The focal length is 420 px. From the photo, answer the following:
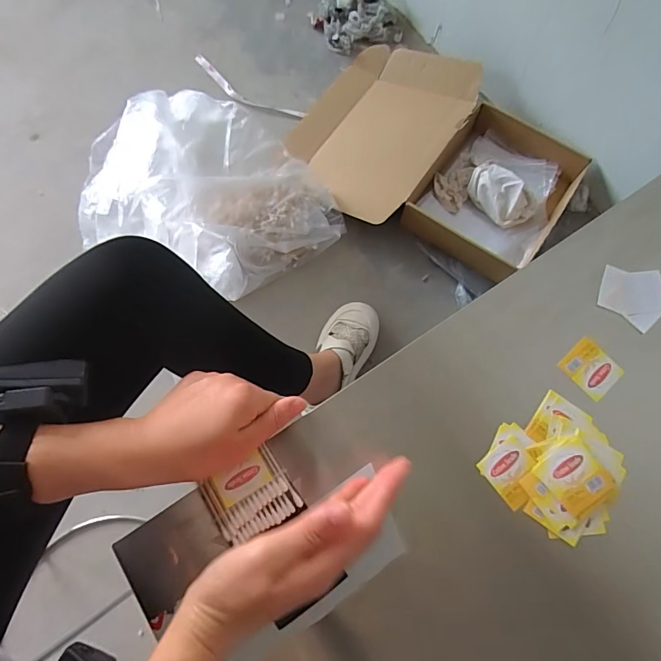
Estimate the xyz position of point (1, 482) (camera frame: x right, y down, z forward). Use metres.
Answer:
(-0.195, 0.090, 0.247)

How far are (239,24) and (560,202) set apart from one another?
902 mm

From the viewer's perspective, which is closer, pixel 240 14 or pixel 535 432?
pixel 535 432

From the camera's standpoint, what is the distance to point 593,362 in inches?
13.89

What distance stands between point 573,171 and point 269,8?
0.813 metres

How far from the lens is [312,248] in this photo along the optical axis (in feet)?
2.742

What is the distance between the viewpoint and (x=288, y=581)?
0.773 feet

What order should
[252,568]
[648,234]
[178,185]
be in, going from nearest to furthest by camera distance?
[252,568] < [648,234] < [178,185]

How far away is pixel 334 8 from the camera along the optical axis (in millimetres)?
1021

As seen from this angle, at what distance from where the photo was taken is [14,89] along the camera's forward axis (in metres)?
0.965

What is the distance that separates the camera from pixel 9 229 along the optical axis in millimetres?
918

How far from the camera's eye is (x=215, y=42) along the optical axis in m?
1.000

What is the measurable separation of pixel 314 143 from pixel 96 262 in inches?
27.80

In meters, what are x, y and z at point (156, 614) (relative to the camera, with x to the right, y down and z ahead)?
(-0.124, 0.201, 0.296)

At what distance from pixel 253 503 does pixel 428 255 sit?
0.660 meters

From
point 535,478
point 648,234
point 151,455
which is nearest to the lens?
point 151,455

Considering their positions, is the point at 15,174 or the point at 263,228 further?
the point at 15,174

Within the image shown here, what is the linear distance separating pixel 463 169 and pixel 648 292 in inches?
24.64

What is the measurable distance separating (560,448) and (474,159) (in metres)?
0.748

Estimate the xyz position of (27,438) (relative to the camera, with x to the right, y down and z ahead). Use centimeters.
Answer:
(-19.1, 6.8, 26.3)

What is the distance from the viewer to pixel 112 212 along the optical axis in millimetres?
660

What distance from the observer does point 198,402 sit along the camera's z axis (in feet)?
1.017

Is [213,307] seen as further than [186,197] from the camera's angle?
No
